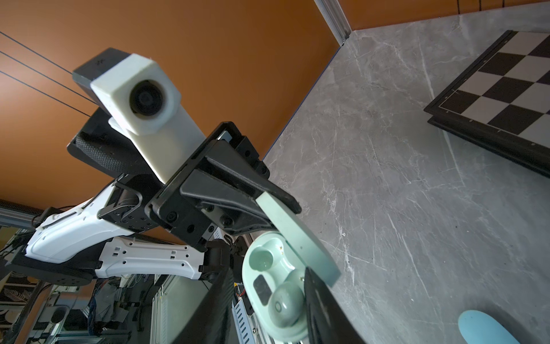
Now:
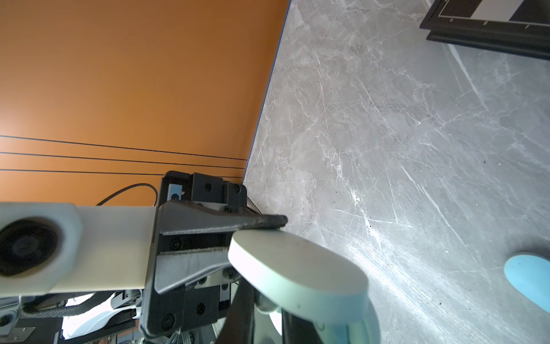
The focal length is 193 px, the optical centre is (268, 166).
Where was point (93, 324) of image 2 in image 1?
[66, 253]
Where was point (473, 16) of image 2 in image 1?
[463, 113]
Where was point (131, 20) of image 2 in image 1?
[204, 29]
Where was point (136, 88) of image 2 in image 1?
[184, 78]
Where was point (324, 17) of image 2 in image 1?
[352, 83]
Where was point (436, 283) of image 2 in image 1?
[397, 329]
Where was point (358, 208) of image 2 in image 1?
[341, 243]
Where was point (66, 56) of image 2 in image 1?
[144, 33]
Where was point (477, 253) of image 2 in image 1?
[438, 306]
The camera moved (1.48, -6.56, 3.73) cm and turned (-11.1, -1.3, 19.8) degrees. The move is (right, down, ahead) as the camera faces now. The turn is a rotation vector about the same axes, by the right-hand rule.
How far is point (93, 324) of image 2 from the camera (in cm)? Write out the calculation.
Match in image 1: (66, 253)
Lens distortion: small, but non-square pixels can throw off triangulation
Depth by eye: about 29.8 cm
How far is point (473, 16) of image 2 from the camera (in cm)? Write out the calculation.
Match in image 1: (463, 113)
Lens distortion: small, but non-square pixels can throw off triangulation
Depth by eye: about 23.3 cm
